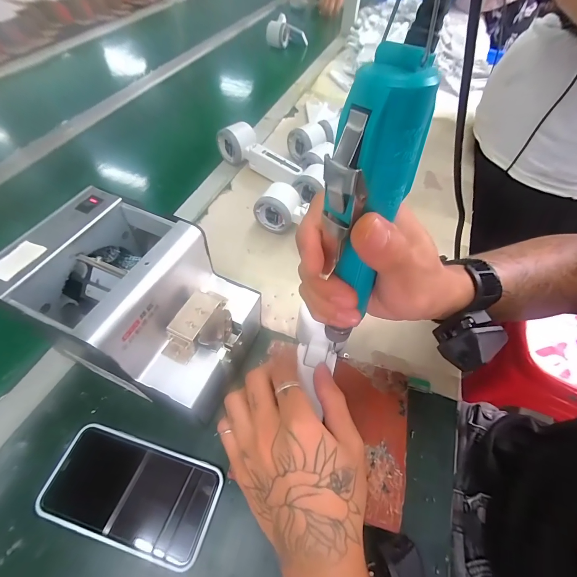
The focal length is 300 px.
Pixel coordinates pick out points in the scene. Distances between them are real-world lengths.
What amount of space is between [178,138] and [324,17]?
74.3cm

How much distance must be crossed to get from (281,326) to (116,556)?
24.7cm

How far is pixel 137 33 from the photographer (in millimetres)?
1088

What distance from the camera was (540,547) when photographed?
0.317m

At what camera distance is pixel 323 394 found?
25.1 cm

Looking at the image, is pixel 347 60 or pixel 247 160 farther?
pixel 347 60

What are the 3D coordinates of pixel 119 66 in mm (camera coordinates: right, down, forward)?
(-650, -851, 1150)

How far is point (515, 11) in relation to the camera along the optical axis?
109.2cm

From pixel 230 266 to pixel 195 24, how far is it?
146.2cm

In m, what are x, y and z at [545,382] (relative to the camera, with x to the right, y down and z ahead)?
(0.550, 0.202, 0.641)

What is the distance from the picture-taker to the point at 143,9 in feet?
3.477

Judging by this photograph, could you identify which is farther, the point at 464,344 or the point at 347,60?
the point at 347,60

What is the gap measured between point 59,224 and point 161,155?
1.217 meters

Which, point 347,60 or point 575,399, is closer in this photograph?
point 575,399

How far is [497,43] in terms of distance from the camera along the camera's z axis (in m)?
1.222

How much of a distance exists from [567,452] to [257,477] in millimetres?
356

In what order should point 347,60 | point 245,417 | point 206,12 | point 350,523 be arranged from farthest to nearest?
point 206,12
point 347,60
point 245,417
point 350,523

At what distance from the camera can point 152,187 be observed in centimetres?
136.3

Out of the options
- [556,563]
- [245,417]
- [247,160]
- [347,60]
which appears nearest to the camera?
[245,417]

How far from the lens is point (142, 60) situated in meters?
1.170

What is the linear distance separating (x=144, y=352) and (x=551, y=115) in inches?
25.21

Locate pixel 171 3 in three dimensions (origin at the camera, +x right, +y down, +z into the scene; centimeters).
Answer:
(-41.4, -100.7, 105.6)

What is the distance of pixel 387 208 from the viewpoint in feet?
0.488
